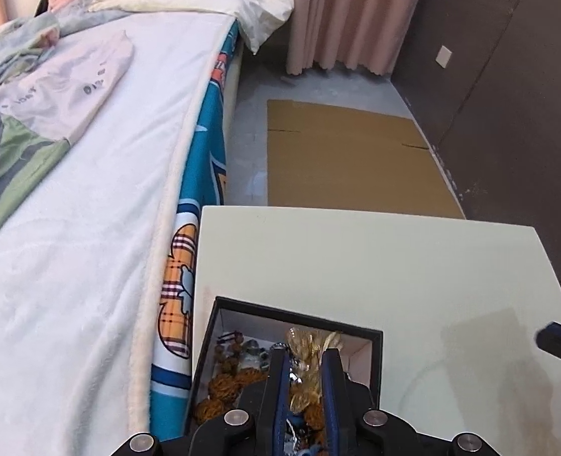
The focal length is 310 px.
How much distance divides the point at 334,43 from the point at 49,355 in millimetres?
1587

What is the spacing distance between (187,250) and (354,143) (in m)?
1.00

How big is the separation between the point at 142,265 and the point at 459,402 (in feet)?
0.97

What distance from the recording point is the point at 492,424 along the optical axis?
18.3cm

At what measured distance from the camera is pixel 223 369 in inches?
7.09

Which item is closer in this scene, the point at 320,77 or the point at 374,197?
the point at 374,197

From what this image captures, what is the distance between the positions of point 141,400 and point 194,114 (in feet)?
1.15

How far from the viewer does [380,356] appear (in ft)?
0.55

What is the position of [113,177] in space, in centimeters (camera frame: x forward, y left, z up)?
(30.3, 18.3, 6.1)

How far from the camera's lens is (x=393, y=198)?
0.98 metres

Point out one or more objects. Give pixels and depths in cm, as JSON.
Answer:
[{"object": "black box", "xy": [373, 346], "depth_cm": 17.0}]

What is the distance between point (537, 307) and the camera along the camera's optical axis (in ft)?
0.85

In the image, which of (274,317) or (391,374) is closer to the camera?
(274,317)

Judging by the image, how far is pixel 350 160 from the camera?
107.3cm

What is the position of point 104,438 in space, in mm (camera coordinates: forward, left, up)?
(155, 130, -141)

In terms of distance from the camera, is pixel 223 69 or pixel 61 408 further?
pixel 223 69

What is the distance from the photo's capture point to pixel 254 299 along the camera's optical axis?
240mm

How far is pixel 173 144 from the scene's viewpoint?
0.34 meters
